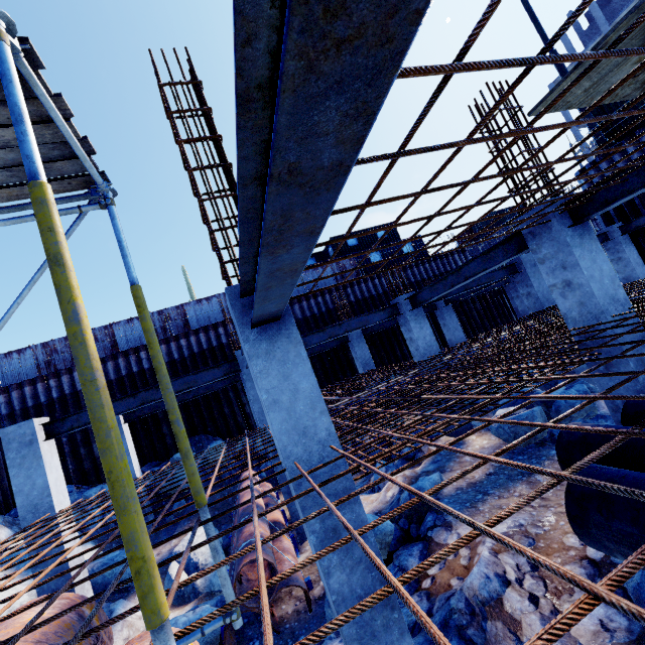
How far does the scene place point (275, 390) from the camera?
3389 millimetres

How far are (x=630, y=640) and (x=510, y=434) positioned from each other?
4536 millimetres

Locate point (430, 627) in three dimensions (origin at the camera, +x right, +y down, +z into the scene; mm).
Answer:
(306, 860, 910)

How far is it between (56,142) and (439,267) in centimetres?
2214

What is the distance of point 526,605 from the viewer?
11.5ft

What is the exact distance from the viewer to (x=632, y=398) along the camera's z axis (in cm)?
188

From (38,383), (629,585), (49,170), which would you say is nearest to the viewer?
(49,170)

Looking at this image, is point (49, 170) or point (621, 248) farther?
point (621, 248)

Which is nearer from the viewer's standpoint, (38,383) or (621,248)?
(621,248)

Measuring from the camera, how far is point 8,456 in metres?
6.70

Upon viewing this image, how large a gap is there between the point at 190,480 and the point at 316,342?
21.3 ft

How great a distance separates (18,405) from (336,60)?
20341 millimetres

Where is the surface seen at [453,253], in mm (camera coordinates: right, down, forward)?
(9118, -4823, 22531)

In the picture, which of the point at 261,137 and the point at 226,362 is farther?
the point at 226,362

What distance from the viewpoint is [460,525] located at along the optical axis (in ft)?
17.4

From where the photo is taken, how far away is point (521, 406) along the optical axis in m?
2.54

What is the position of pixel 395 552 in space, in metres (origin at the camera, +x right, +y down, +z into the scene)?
(1.23, 3.89, 5.44)

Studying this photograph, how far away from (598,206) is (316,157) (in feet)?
17.9

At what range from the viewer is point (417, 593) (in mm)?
4492

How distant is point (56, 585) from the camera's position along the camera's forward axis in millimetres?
6426

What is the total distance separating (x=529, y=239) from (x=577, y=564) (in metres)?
4.57

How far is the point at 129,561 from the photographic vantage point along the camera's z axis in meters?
1.31

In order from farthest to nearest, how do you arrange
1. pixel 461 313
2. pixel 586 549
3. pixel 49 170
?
pixel 461 313
pixel 586 549
pixel 49 170
